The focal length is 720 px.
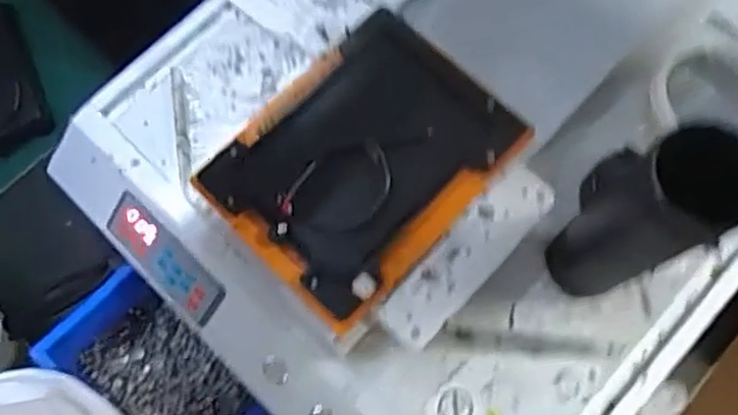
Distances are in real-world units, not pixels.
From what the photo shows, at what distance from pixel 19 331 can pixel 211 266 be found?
0.860ft

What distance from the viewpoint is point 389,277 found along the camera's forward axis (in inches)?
18.93

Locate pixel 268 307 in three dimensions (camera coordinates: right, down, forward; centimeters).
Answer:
(-7.4, 7.3, 53.4)

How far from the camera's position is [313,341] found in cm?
52.1

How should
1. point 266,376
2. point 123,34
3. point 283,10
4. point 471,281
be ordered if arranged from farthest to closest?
1. point 123,34
2. point 283,10
3. point 266,376
4. point 471,281

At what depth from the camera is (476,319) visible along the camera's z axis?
20.67 inches

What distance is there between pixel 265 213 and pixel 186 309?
0.123m

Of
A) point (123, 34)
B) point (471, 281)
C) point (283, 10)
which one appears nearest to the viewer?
point (471, 281)

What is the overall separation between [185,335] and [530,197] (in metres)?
0.347

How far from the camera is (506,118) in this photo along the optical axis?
0.513 metres

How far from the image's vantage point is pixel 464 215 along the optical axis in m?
0.498

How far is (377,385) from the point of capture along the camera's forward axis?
1.693ft

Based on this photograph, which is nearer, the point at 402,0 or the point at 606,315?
the point at 606,315

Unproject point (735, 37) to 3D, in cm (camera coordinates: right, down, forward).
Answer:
(29.6, -13.8, 57.9)

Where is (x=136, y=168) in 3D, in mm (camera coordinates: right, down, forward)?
(-184, -31, 567)

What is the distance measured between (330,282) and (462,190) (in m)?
0.109

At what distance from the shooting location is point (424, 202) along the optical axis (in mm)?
492

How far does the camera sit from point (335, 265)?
481 millimetres

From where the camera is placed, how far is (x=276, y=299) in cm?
53.1

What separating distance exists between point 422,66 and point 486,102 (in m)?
0.054

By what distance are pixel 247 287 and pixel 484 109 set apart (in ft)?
0.714

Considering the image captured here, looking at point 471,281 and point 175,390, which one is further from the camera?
point 175,390

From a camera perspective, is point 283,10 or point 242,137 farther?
point 283,10
